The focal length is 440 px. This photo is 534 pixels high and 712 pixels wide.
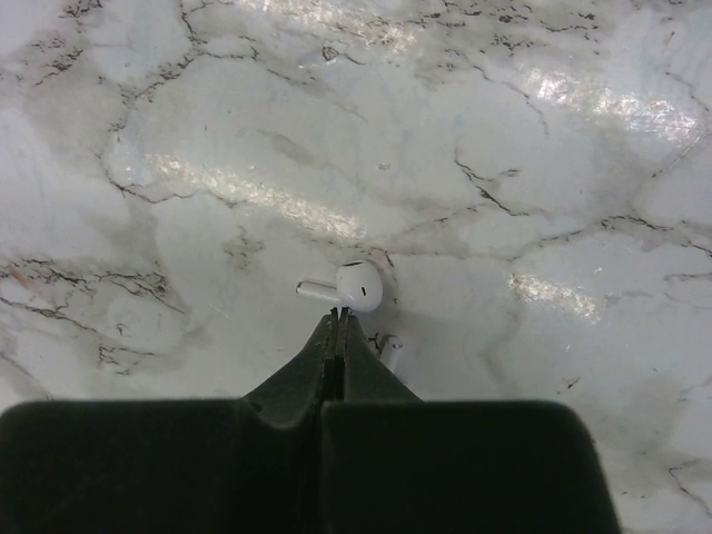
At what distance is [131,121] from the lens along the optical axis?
0.153 m

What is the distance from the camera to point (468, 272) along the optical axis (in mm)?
148

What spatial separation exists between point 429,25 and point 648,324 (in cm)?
11.7

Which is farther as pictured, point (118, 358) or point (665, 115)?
point (118, 358)

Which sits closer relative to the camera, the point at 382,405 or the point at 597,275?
the point at 382,405

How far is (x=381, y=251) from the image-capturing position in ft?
0.497

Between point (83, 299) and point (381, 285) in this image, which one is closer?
point (381, 285)

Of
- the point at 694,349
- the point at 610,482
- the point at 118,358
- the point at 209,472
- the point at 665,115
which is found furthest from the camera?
the point at 118,358

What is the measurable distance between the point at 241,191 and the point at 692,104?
139 millimetres

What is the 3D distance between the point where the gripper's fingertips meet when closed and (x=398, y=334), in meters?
0.024

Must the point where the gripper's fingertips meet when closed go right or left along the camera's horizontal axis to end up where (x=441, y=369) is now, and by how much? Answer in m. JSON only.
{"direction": "right", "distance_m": 0.037}

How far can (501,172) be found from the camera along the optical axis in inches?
5.33

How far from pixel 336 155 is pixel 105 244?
10.1 cm

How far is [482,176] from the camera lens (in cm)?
13.7

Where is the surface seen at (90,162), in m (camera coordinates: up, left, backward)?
(0.040, 0.100, -0.161)

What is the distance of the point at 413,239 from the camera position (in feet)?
0.485

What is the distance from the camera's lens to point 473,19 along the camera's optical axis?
123 millimetres

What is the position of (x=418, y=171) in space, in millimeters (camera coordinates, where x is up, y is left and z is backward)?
(31, -19, -140)

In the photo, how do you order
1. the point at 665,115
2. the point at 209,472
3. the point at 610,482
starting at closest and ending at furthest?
the point at 209,472 < the point at 665,115 < the point at 610,482

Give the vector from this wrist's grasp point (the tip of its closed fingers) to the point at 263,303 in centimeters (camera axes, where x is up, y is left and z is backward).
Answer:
(0.7, 3.1, -1.8)

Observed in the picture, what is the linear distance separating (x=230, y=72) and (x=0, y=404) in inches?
8.03

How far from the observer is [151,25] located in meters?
0.140

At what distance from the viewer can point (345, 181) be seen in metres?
0.145

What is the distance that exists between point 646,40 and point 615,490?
0.156 m

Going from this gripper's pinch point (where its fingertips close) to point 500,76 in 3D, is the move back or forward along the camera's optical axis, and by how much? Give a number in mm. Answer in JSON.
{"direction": "back", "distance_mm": 23}

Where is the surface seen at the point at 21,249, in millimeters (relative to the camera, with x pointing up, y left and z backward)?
(8, 141, -181)

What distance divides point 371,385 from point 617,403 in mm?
114
